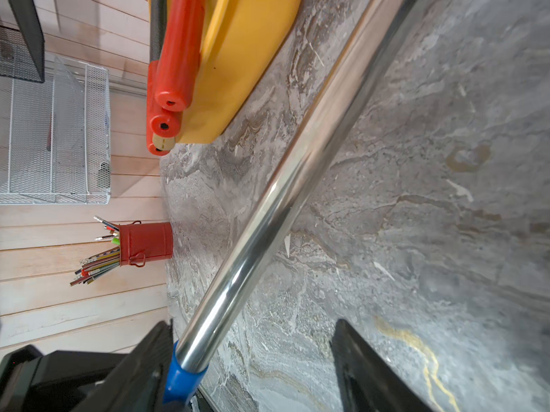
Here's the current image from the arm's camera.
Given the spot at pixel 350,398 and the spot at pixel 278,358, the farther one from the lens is the spot at pixel 278,358.
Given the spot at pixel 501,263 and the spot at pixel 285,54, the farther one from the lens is the spot at pixel 285,54.
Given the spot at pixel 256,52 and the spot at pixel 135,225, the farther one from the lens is the spot at pixel 135,225.
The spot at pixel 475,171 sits eleven centimetres from the camera.
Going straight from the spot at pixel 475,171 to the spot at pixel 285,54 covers seventeen centimetres.
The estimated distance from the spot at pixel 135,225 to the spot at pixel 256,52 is fifty centimetres.
